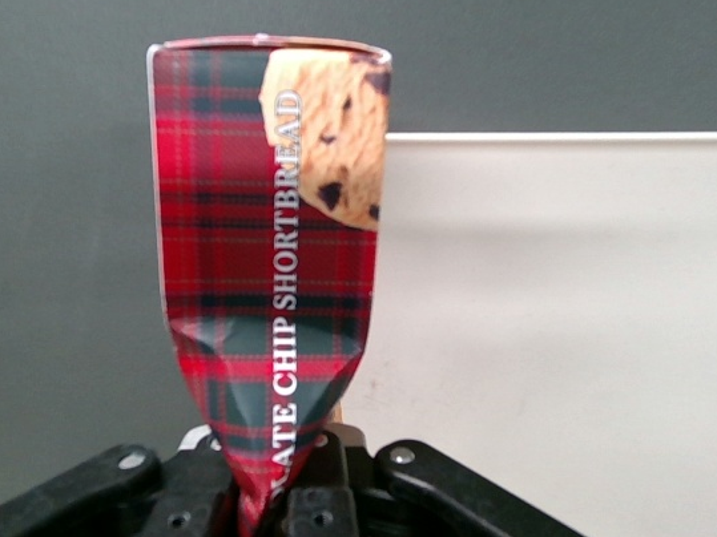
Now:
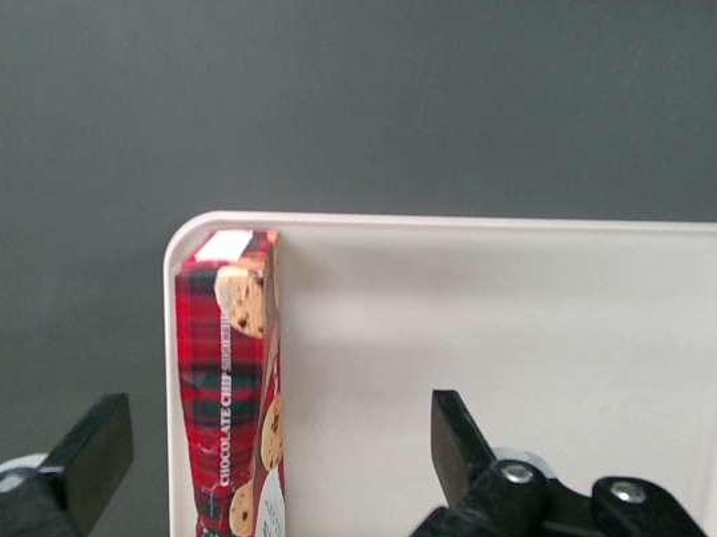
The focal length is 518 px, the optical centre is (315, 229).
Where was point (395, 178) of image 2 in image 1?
[501, 116]
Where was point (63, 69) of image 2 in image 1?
[118, 4]
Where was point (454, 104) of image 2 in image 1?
[572, 23]
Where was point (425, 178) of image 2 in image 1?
[536, 115]
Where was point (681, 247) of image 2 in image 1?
out of view
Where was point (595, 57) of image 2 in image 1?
out of view
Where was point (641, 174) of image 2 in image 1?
out of view
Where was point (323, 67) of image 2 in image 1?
out of view
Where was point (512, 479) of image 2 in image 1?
on the gripper
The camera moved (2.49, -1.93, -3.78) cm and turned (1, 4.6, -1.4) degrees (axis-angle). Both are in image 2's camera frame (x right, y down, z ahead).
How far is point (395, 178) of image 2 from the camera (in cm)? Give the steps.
Match in image 1: (501, 116)
Lens distortion: small
Without the rotation = (501, 116) rotated by (-1, -4.6, 1.4) degrees = (457, 132)
Parallax in x = 457 - 395 = 62 px
Pixels from centre = 457 - 315 = 142 px
Depth = (focal length * move right - pixels from centre * move ahead) / parallax = (518 * 2.49 - 142 * (-3.78)) / 62 = (1289.82 - (-536.76)) / 62 = 1826.58 / 62 = 29.5 cm
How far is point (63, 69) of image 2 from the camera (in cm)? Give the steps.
Match in image 1: (118, 4)
Lens distortion: small
Without the rotation = (118, 4) rotated by (-1, -4.6, 1.4) degrees = (76, 2)
Parallax in y = 2 - 69 = -67 px
Pixels from centre = 2 - 229 = -227 px
Depth = (focal length * move down - pixels from centre * move ahead) / parallax = (518 * (-1.93) - (-227) * (-3.78)) / (-67) = (-999.74 - 858.06) / (-67) = -1857.8 / (-67) = 27.7 cm
